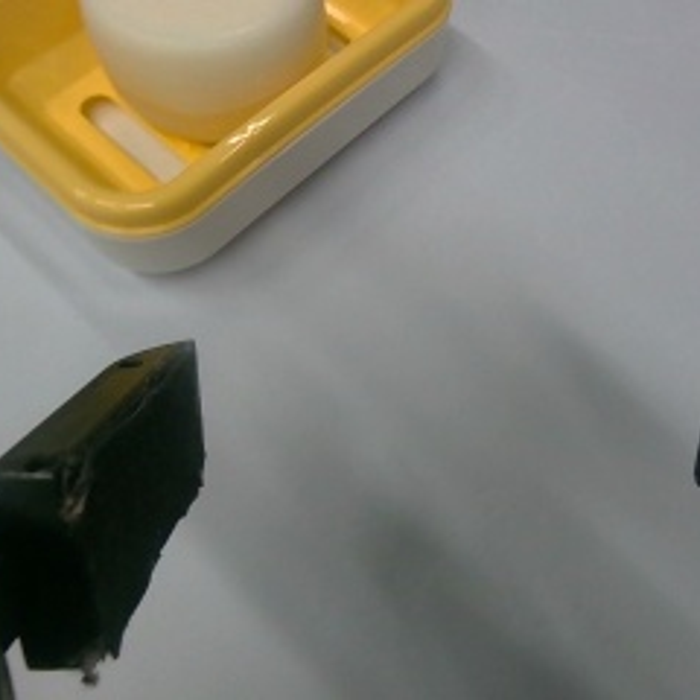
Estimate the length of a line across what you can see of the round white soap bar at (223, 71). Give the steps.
Real size ≈ 5.3 cm
Edges: (106, 71), (307, 71)
Apparent size = 307 − 106 = 201 px
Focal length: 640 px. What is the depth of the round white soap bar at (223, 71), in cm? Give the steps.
Distance from the camera = focal length × real size / apparent size = 640 × 5.3 / 201 = 16.9 cm
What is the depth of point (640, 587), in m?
0.16
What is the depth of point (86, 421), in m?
0.07
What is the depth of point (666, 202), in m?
0.20
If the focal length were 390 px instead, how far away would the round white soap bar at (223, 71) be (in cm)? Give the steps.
Distance from the camera = focal length × real size / apparent size = 390 × 5.3 / 201 = 10.3 cm
